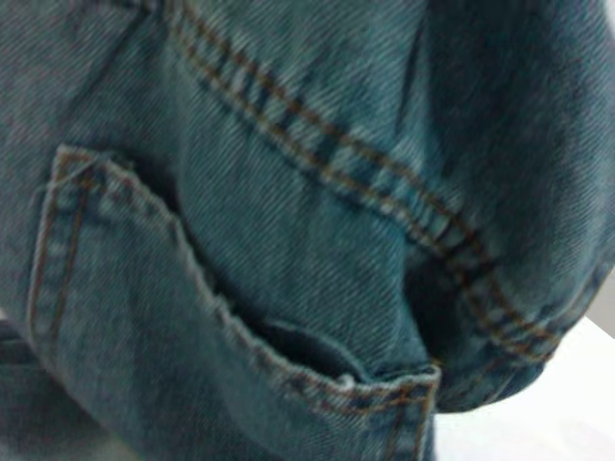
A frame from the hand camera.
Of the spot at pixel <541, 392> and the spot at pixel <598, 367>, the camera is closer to the spot at pixel <541, 392>.
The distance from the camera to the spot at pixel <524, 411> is 392 millimeters.
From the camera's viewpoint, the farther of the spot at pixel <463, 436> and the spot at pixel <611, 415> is the spot at pixel <611, 415>.
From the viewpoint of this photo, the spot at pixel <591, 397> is 444 millimeters away.
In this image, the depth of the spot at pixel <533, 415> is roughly 392 millimeters.
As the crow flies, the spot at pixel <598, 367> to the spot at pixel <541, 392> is 99 millimeters.
